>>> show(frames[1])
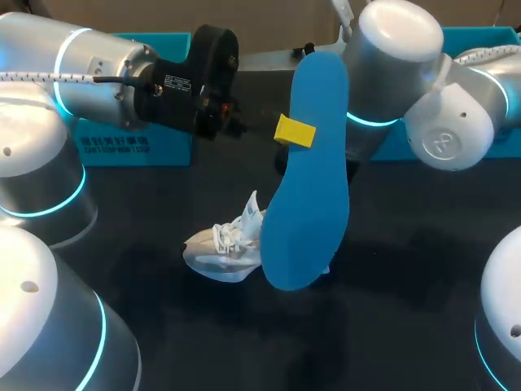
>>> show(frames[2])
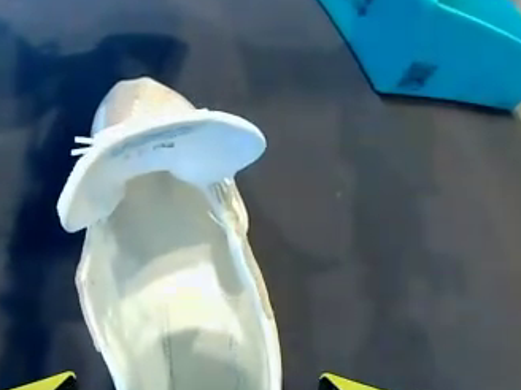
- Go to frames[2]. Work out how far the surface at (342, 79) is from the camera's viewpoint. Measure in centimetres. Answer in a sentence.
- The camera depth at the surface at (342, 79) is 35.9 centimeters.
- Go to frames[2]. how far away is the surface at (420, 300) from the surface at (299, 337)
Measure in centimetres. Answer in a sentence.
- The direct distance between the surface at (299, 337) and the surface at (420, 300) works out to 12.3 centimeters.
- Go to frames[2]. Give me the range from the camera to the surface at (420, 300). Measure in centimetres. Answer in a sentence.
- The surface at (420, 300) is at a depth of 27.0 centimeters.
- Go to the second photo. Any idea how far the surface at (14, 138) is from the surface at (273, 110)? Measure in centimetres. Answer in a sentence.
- The straight-line distance between the surface at (14, 138) and the surface at (273, 110) is 25.7 centimeters.
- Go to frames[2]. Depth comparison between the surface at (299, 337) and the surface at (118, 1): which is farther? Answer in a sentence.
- Of the surface at (299, 337) and the surface at (118, 1), the more distant from the viewpoint is the surface at (118, 1).
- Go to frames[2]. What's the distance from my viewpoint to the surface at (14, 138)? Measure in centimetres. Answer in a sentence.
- The depth of the surface at (14, 138) is 26.3 centimeters.
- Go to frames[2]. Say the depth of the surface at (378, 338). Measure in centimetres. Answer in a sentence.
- The surface at (378, 338) is at a depth of 24.9 centimeters.
